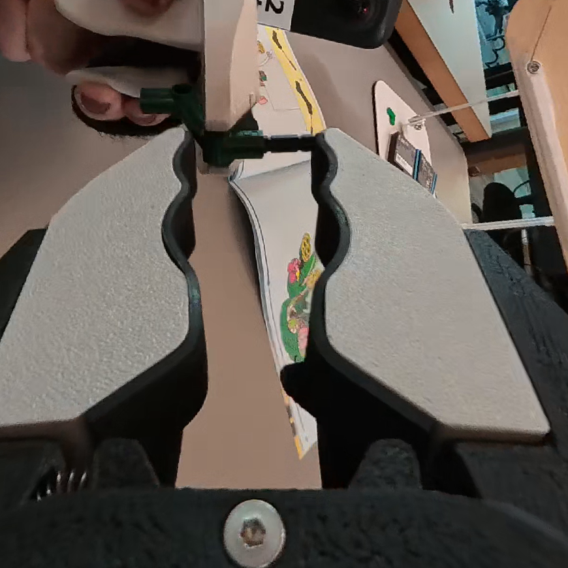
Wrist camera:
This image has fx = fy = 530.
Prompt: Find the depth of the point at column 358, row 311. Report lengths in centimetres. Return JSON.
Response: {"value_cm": 8.1}

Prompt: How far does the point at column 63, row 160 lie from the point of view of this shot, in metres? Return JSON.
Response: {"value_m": 0.244}

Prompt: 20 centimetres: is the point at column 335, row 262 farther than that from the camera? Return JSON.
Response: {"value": false}

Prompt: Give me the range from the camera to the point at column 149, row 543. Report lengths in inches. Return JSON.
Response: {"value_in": 2.2}

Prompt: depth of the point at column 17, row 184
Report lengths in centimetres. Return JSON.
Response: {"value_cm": 22.5}

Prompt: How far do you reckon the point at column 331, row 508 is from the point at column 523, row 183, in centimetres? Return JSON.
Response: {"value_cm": 362.2}

